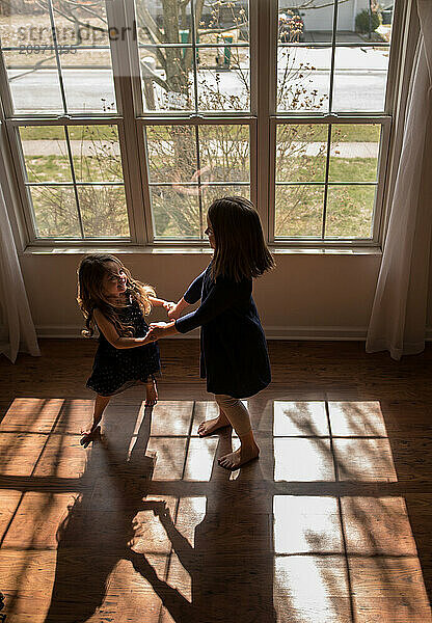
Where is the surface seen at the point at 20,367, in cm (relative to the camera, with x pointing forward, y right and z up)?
(326, -111, -31)

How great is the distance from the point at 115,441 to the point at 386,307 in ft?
5.34

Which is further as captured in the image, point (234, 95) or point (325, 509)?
point (234, 95)

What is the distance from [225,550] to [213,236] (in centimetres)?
117

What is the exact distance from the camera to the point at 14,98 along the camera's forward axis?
9.95 ft

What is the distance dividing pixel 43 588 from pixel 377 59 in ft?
8.96

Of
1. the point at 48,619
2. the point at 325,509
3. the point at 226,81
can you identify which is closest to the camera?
the point at 48,619

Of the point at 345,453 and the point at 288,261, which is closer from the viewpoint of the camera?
the point at 345,453

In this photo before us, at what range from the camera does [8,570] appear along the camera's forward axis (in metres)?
2.11

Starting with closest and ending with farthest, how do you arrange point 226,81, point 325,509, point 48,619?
point 48,619
point 325,509
point 226,81

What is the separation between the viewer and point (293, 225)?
3230mm

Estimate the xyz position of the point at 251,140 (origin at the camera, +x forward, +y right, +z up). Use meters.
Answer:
(3.02, 0.19, 0.89)

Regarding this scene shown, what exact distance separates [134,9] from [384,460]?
2.41 metres

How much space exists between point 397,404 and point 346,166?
126cm

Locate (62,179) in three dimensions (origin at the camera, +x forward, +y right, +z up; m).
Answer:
(3.18, -0.84, 0.73)

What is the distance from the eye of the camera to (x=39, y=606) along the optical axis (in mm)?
1983

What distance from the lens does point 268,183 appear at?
3100mm

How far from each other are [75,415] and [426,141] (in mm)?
2184

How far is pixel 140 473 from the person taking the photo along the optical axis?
2.51 m

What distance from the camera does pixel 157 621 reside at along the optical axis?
1.93 metres

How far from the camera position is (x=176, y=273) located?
10.8ft

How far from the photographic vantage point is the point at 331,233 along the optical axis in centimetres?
323

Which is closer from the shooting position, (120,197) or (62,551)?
(62,551)
